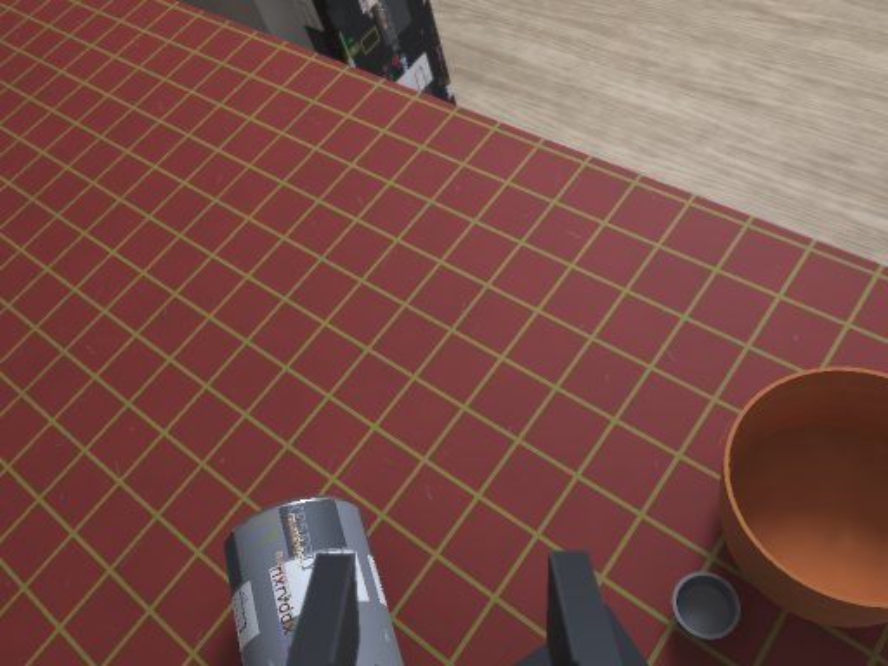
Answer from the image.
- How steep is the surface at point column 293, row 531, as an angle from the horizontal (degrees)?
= 17
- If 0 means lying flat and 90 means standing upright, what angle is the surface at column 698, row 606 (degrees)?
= 0
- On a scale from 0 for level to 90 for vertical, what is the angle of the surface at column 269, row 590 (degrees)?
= 10
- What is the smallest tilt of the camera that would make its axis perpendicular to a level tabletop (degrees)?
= 34
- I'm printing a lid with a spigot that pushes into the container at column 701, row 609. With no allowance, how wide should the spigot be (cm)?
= 3
